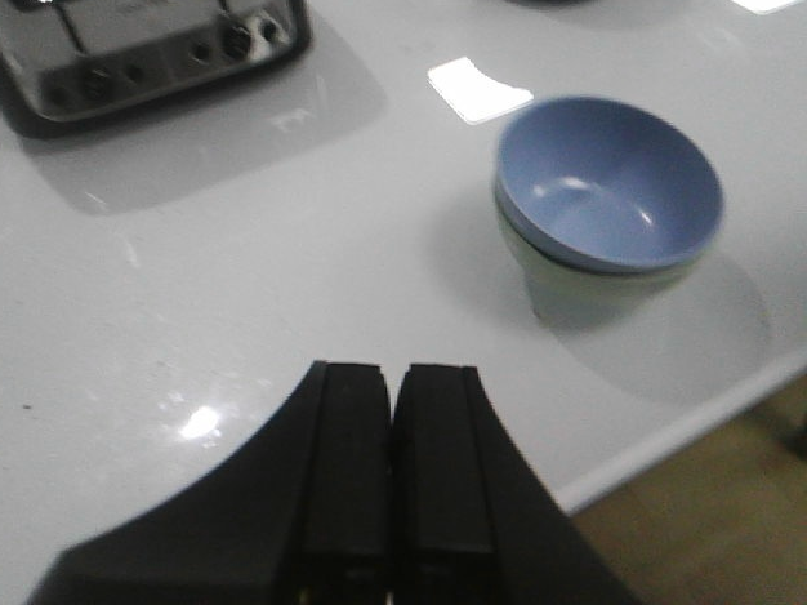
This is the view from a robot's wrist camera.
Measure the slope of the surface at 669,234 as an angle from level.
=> 58°
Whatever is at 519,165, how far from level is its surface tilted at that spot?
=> 68°
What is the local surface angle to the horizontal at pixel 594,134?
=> 69°
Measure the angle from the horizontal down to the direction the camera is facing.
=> 54°
